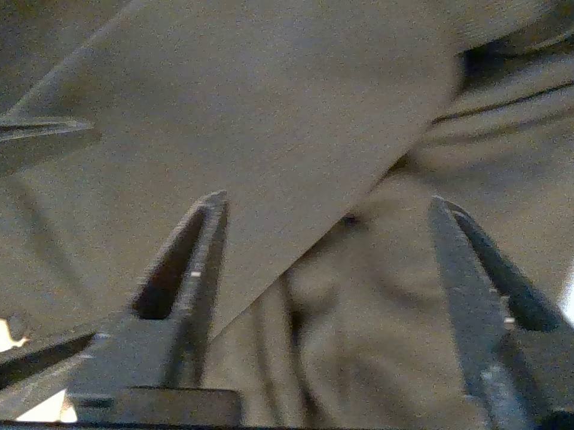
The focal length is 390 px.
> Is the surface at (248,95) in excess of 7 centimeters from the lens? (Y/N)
Y
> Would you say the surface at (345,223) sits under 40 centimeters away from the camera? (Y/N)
Y
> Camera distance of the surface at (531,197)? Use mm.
That's 164 millimeters.
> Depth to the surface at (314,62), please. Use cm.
It's about 16.0 centimeters away.
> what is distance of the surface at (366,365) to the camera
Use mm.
It's 201 millimeters away.
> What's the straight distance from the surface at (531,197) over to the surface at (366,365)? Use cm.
Looks like 11.4 centimeters.
